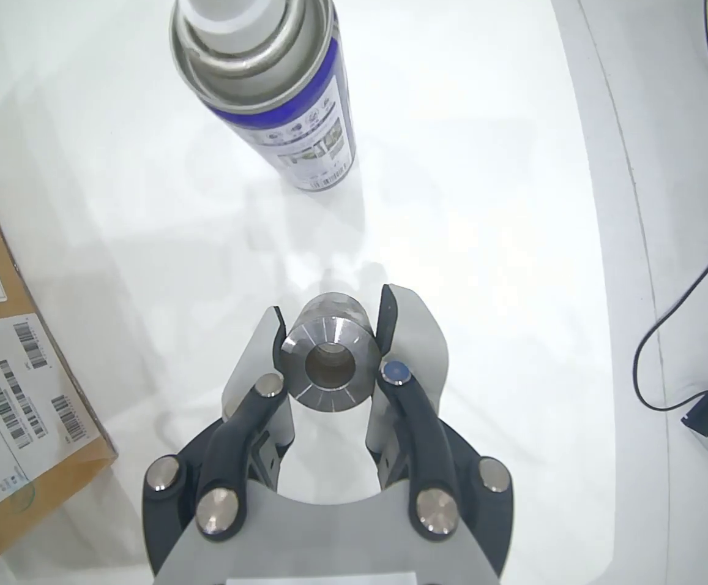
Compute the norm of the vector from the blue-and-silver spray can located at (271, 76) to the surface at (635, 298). approx. 0.946 metres
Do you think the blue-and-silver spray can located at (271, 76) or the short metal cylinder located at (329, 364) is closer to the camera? the blue-and-silver spray can
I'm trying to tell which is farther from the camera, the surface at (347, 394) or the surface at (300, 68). the surface at (347, 394)
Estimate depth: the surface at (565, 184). approx. 0.157 metres
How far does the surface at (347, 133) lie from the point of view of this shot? approx. 0.129 metres
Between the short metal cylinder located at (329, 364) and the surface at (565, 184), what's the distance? approx. 0.158 metres
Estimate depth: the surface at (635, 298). approx. 0.700 metres
